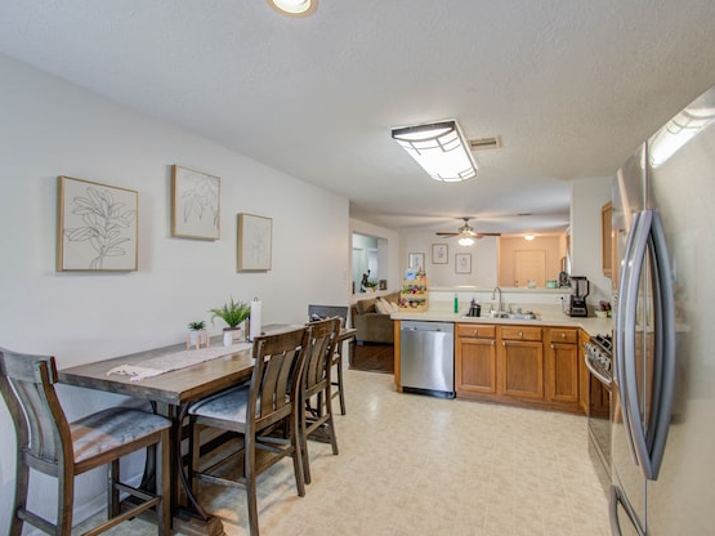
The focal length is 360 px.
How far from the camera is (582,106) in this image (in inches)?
84.2

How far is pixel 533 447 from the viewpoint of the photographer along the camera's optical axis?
2.66 metres

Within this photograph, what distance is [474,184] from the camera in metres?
4.18

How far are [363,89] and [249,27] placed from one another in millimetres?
684

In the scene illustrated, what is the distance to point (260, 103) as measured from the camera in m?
2.23

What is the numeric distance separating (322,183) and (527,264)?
8255 mm

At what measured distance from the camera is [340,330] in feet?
9.43

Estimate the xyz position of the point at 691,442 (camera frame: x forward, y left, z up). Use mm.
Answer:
(804, -796, -416)

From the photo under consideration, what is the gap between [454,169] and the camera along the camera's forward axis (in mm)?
3018

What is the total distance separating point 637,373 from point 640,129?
2.29 meters

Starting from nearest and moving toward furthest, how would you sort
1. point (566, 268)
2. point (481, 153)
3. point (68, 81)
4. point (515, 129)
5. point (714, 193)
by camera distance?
1. point (714, 193)
2. point (68, 81)
3. point (515, 129)
4. point (481, 153)
5. point (566, 268)

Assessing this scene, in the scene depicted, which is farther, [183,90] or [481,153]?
[481,153]

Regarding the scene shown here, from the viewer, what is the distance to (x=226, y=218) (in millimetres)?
3076

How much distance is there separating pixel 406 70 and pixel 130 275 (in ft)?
6.74

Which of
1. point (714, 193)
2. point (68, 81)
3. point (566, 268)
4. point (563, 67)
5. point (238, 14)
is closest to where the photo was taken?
point (714, 193)

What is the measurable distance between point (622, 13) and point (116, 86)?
2510 millimetres

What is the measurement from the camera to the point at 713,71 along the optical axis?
170cm

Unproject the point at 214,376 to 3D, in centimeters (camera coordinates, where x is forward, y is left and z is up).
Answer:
(180, 70, -54)

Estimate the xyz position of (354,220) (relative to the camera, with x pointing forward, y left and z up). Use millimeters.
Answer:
(6873, 29, 905)

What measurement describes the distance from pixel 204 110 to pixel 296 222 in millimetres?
1735

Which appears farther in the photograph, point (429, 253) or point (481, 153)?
point (429, 253)

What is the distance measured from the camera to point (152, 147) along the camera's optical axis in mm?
2491

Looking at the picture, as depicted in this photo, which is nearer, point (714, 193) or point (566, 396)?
point (714, 193)
